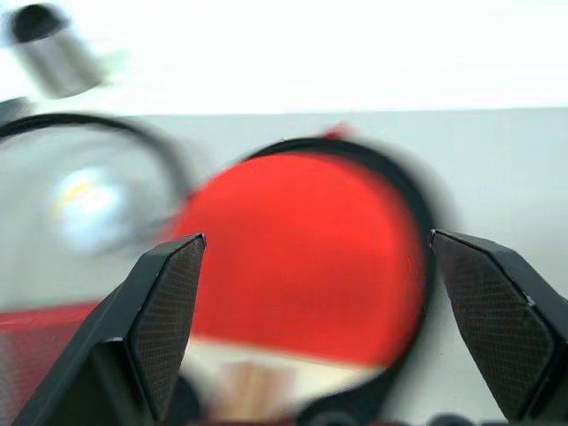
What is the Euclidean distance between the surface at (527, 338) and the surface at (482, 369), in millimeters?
20 mm.
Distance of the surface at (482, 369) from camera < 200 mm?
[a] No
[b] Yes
b
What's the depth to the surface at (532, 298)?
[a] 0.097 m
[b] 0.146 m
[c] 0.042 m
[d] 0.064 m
d
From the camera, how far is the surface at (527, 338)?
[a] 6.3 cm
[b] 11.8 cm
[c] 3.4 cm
a
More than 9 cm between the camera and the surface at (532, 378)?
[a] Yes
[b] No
b
